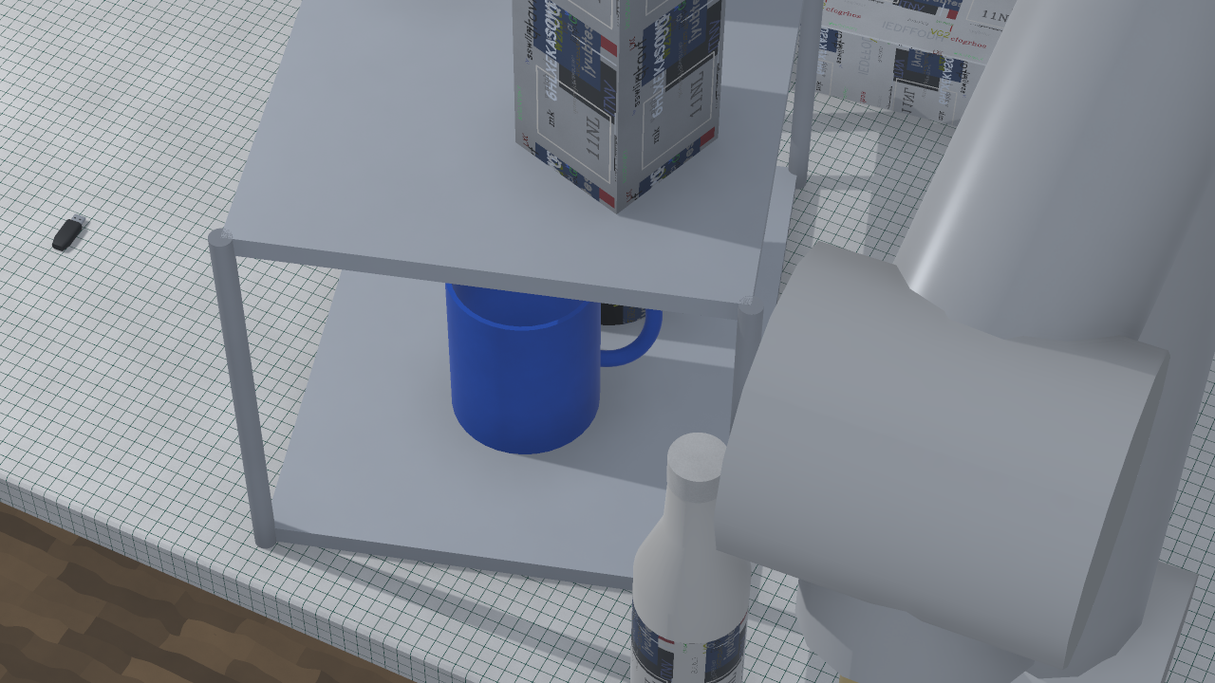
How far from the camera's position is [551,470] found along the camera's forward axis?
1.560 metres

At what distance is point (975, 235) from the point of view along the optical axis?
857mm

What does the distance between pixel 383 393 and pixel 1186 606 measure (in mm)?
510

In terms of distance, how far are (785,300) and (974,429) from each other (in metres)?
0.074

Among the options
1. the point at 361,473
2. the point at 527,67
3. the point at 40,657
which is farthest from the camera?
the point at 40,657

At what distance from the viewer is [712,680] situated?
1.391 meters

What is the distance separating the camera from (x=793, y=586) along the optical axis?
5.001 ft

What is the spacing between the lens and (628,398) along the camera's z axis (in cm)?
159.5

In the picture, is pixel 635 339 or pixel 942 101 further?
pixel 942 101

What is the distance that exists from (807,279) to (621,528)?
687 mm

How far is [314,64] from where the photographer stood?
1.426m

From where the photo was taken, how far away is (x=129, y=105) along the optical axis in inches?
69.57

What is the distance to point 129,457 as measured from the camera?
1.580m

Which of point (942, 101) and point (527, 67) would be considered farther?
point (942, 101)

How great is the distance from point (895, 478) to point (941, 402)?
0.090 ft

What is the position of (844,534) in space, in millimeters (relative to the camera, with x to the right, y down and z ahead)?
(75, 61, 848)

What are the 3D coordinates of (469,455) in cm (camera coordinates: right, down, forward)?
(-8.0, 6.7, 156.7)
